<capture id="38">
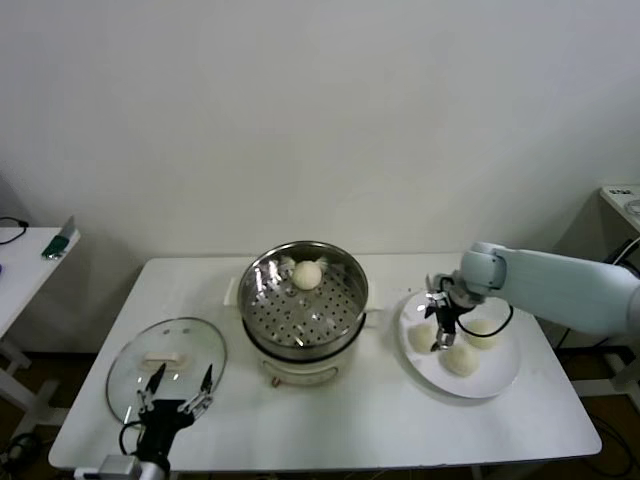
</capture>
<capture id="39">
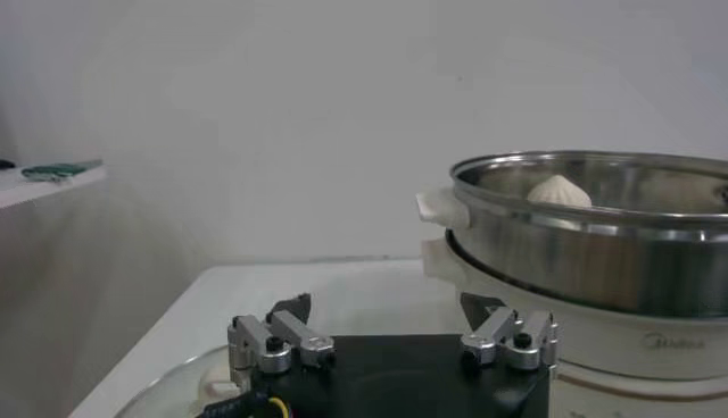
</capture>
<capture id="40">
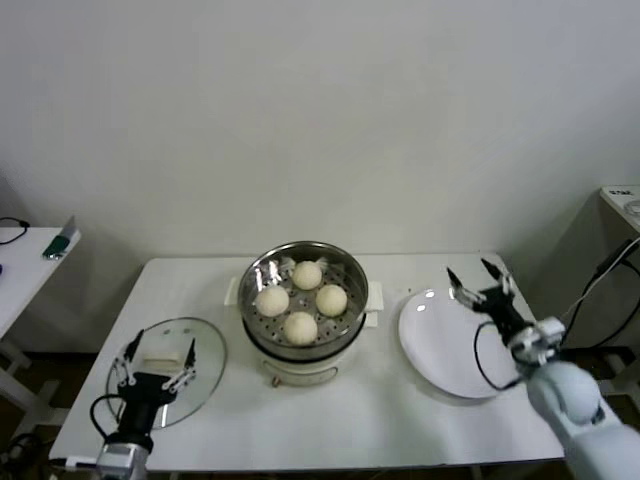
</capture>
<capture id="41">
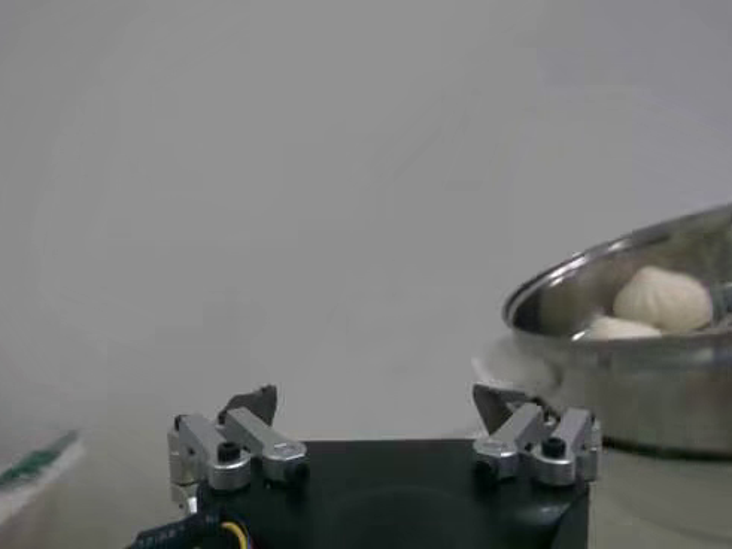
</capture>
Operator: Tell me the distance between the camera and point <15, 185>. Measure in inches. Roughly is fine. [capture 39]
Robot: 18
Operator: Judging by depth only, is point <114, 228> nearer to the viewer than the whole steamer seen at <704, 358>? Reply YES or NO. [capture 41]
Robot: NO
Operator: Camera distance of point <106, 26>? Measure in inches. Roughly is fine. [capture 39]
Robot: 25
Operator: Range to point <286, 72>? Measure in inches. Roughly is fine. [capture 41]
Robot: 26
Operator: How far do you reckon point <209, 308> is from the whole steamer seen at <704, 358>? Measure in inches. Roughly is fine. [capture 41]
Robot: 23
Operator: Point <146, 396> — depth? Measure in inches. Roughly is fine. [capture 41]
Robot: 28
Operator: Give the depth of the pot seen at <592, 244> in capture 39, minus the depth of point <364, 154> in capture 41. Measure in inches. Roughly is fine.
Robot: -16
